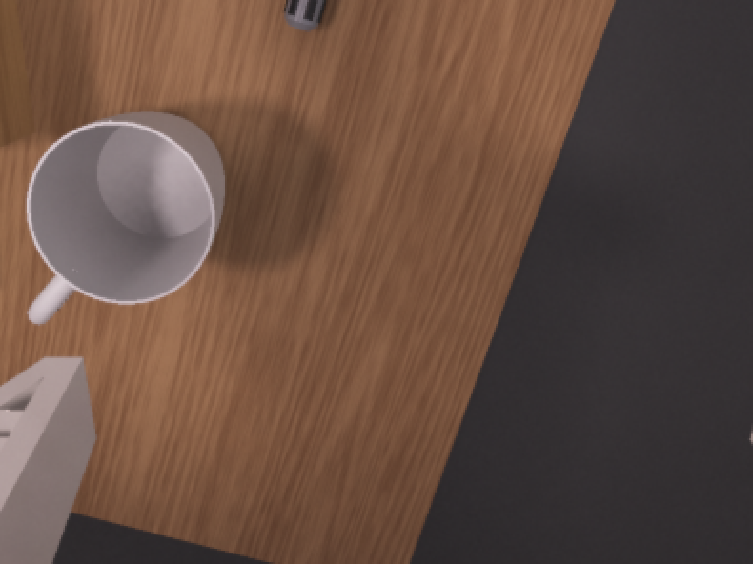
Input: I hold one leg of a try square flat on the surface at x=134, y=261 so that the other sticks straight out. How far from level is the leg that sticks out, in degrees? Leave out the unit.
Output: 5
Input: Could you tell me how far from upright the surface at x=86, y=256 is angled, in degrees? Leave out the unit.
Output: 3
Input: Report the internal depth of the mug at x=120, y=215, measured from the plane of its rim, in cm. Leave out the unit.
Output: 7.6
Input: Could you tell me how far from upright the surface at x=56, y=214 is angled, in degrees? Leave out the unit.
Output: 3
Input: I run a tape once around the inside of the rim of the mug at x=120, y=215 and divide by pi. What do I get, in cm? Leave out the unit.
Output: 7.3
